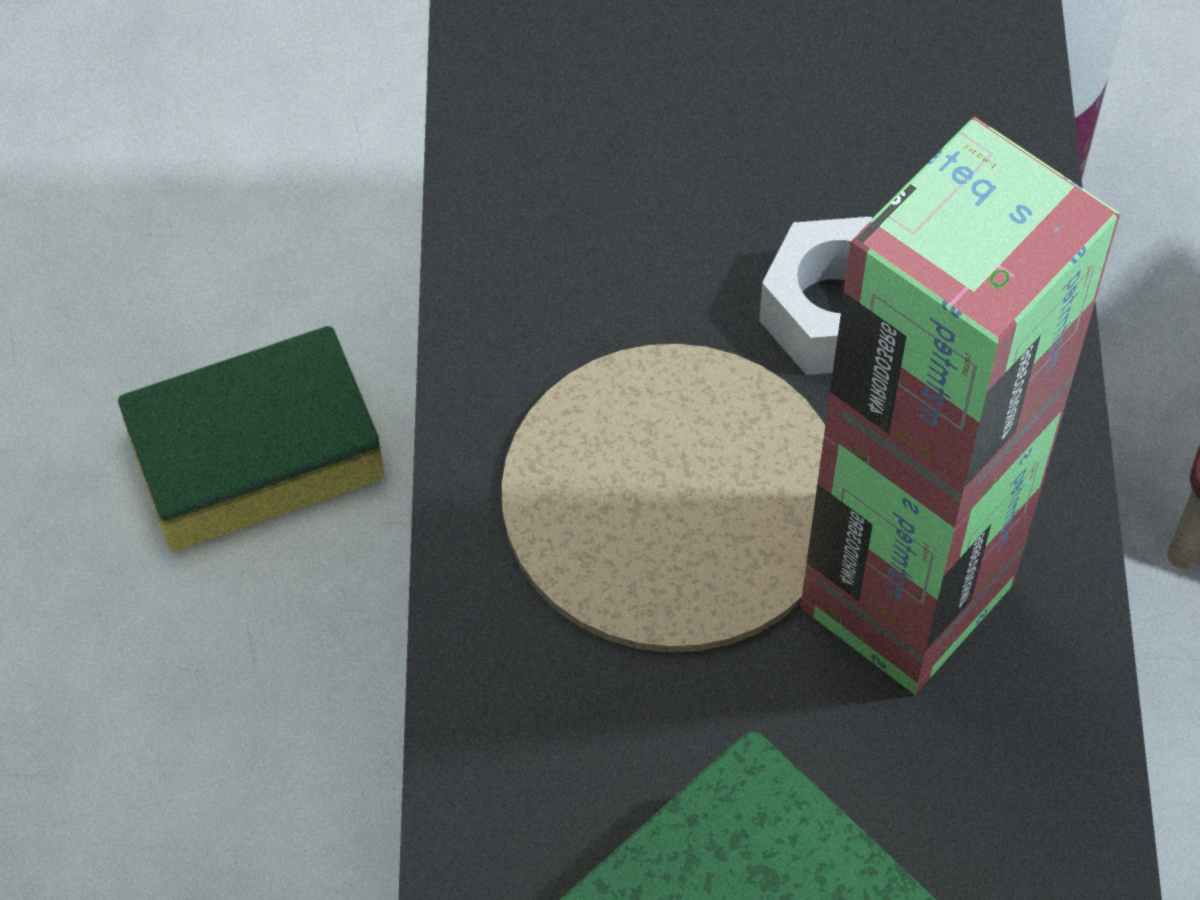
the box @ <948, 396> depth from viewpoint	0.591 m
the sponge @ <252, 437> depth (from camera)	1.033 m
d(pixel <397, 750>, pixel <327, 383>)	0.147 m
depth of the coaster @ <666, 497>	0.741 m
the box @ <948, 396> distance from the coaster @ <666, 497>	0.163 m
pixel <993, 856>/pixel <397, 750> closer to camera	pixel <993, 856>
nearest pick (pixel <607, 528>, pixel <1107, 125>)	pixel <607, 528>
